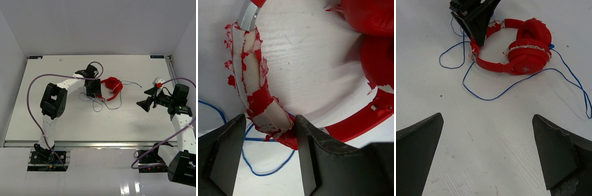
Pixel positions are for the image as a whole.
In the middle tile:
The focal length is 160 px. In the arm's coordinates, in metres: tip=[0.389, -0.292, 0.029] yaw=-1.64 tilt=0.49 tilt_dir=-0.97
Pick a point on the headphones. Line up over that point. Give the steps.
Headphones: at (377, 118)
Where the gripper would land: (269, 117)
Offset right in the picture ≈ 0.104 m
Offset up in the picture ≈ -0.010 m
Picture right, in the arm's axes = (cos(yaw), sin(yaw)) = (cos(-1.64), sin(-1.64)) = (-0.069, -0.998)
Picture up, in the arm's axes = (-sin(yaw), cos(yaw)) = (0.998, -0.069)
Move = offset right × picture right + offset up × picture up = 0.104 × (-0.069, -0.998) + (-0.010) × (0.998, -0.069) = (-0.017, -0.103) m
Target = tip + move = (0.389, -0.292) + (-0.017, -0.103) = (0.372, -0.395) m
Distance to move = √((-0.017)² + (-0.103)²) = 0.104 m
Lined up before moving (within 0.02 m)? 0.104 ≥ 0.02, so no
